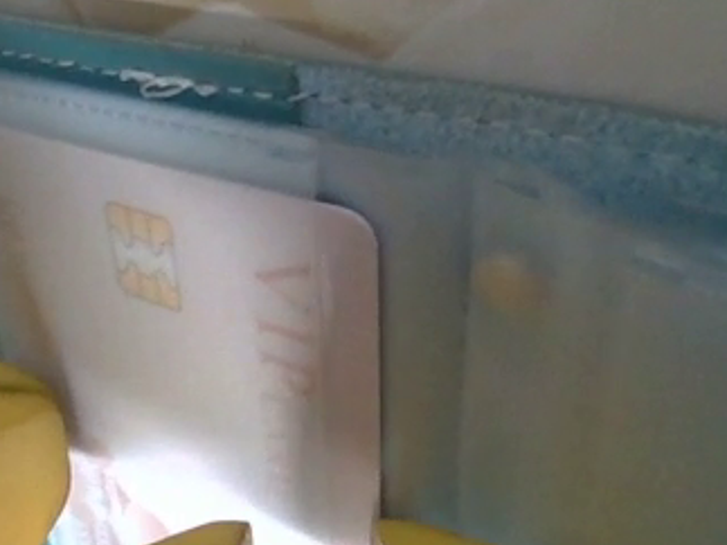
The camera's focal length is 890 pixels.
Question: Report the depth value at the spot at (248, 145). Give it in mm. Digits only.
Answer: 80

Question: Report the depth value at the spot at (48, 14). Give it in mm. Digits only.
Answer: 91

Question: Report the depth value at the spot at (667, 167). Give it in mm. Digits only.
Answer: 63

